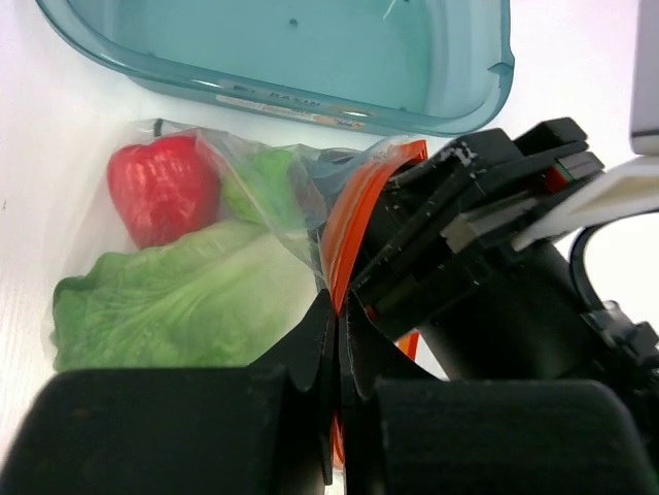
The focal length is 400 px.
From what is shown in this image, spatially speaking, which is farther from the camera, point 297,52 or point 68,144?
point 297,52

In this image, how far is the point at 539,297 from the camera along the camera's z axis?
13.1 centimetres

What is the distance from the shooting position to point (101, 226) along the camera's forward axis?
0.308m

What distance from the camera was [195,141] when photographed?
30.9 centimetres

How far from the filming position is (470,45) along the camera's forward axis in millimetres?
381

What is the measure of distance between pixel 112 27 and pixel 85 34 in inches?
3.77

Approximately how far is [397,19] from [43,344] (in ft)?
1.424

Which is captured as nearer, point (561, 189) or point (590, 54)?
point (561, 189)

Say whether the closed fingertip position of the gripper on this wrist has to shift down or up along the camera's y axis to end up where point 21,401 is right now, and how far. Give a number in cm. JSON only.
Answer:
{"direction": "down", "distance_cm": 8.8}

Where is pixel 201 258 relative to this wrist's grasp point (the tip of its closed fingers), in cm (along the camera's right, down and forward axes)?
(-9.6, -1.2, 13.6)

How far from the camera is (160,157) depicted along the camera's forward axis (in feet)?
0.964

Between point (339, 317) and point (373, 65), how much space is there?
1.152 ft

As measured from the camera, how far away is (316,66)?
38.1 cm

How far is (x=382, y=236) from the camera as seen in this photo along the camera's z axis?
153 mm

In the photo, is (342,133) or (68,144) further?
(342,133)

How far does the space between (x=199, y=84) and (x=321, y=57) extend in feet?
0.506

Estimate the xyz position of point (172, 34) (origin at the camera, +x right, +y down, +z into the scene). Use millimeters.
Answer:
(-141, -185, 345)

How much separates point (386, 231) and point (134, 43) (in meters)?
0.311

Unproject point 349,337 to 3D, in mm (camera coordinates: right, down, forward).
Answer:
(4, 22, 98)

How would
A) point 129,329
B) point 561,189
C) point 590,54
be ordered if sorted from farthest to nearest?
point 590,54 → point 129,329 → point 561,189

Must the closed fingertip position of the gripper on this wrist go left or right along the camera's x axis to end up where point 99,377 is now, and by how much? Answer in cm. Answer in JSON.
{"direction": "left", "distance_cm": 2.1}

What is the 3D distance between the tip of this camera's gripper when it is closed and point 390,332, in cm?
2.3

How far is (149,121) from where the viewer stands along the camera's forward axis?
0.329m

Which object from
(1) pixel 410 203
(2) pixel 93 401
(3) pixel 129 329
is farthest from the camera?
(3) pixel 129 329

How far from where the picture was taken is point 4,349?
0.279m

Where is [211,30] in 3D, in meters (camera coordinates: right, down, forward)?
(-0.110, -0.194, 0.356)

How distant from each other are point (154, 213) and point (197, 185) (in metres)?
0.038
